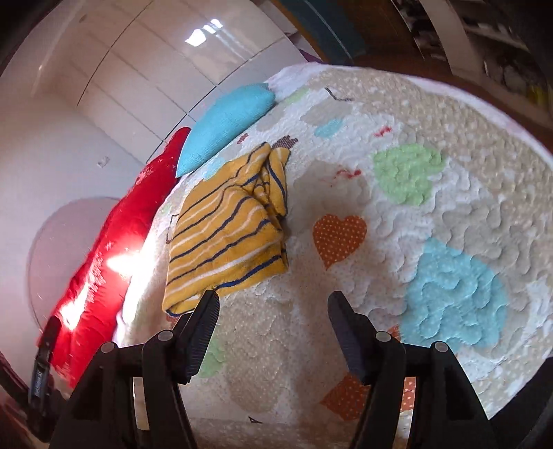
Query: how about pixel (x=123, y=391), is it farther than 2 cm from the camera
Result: Yes
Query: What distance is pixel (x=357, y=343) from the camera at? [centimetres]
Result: 6.9 cm
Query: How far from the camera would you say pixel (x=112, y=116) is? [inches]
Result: 63.9 in
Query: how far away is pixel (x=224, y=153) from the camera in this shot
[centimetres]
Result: 60.1 cm
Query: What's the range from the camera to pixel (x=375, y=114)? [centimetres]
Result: 26.4 cm
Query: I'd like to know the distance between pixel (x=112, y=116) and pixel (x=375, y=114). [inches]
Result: 106.9 in
